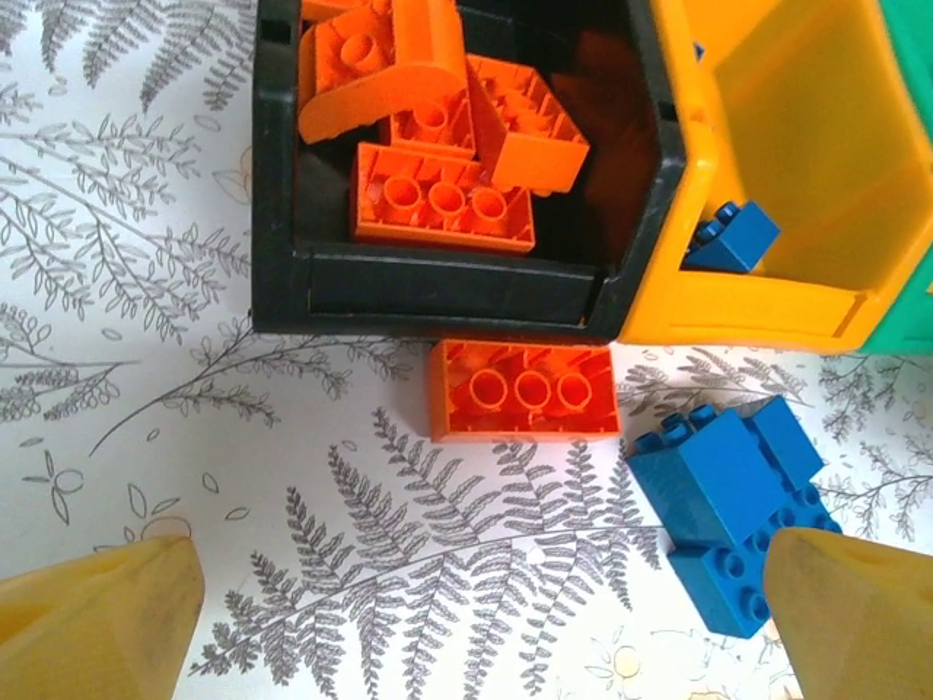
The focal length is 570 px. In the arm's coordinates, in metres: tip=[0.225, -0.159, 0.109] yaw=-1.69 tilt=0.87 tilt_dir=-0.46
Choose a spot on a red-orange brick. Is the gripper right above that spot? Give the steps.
Red-orange brick: pixel (522, 391)
Where the gripper would land: (370, 559)
Offset right in the image ≈ 0.047 m
Offset up in the image ≈ 0.054 m
Image right, in the arm's axes = (cos(yaw), sin(yaw)) = (cos(-1.69), sin(-1.69)) = (-0.119, -0.993)
Image up, in the arm's axes = (-sin(yaw), cos(yaw)) = (0.993, -0.119)
Move = offset right × image right + offset up × image up = 0.047 × (-0.119, -0.993) + 0.054 × (0.993, -0.119) = (0.048, -0.053) m
New position = tip + move = (0.225, -0.159) + (0.048, -0.053) = (0.273, -0.212) m
Distance to move = √(0.048² + (-0.053)²) = 0.072 m
Lined up (within 0.02 m)? 0.072 ≥ 0.02, so no
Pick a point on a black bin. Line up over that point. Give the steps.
Black bin: pixel (438, 285)
Where the gripper would land: (370, 559)
Offset right in the image ≈ 0.009 m
Offset up in the image ≈ 0.078 m
Image right, in the arm's axes = (cos(yaw), sin(yaw)) = (cos(-1.69), sin(-1.69)) = (-0.119, -0.993)
Image up, in the arm's axes = (-sin(yaw), cos(yaw)) = (0.993, -0.119)
Move = offset right × image right + offset up × image up = 0.009 × (-0.119, -0.993) + 0.078 × (0.993, -0.119) = (0.076, -0.018) m
New position = tip + move = (0.225, -0.159) + (0.076, -0.018) = (0.301, -0.177) m
Distance to move = √(0.076² + (-0.018)²) = 0.078 m
Lined up already (within 0.02 m)? 0.078 ≥ 0.02, so no
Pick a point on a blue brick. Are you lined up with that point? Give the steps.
Blue brick: pixel (736, 236)
Where the gripper would land: (370, 559)
Offset right in the image ≈ 0.135 m
Offset up in the image ≈ 0.121 m
Image right, in the arm's axes = (cos(yaw), sin(yaw)) = (cos(-1.69), sin(-1.69)) = (-0.119, -0.993)
Image up, in the arm's axes = (-sin(yaw), cos(yaw)) = (0.993, -0.119)
Move = offset right × image right + offset up × image up = 0.135 × (-0.119, -0.993) + 0.121 × (0.993, -0.119) = (0.104, -0.148) m
New position = tip + move = (0.225, -0.159) + (0.104, -0.148) = (0.329, -0.307) m
Distance to move = √(0.104² + (-0.148)²) = 0.181 m
Lined up (within 0.02 m)? 0.181 ≥ 0.02, so no
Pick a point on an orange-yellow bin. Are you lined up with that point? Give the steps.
Orange-yellow bin: pixel (758, 299)
Where the gripper would land: (370, 559)
Offset right in the image ≈ 0.132 m
Offset up in the image ≈ 0.089 m
Image right, in the arm's axes = (cos(yaw), sin(yaw)) = (cos(-1.69), sin(-1.69)) = (-0.119, -0.993)
Image up, in the arm's axes = (-sin(yaw), cos(yaw)) = (0.993, -0.119)
Move = offset right × image right + offset up × image up = 0.132 × (-0.119, -0.993) + 0.089 × (0.993, -0.119) = (0.073, -0.142) m
New position = tip + move = (0.225, -0.159) + (0.073, -0.142) = (0.298, -0.301) m
Distance to move = √(0.073² + (-0.142)²) = 0.160 m
Lined up (within 0.02 m)? 0.160 ≥ 0.02, so no
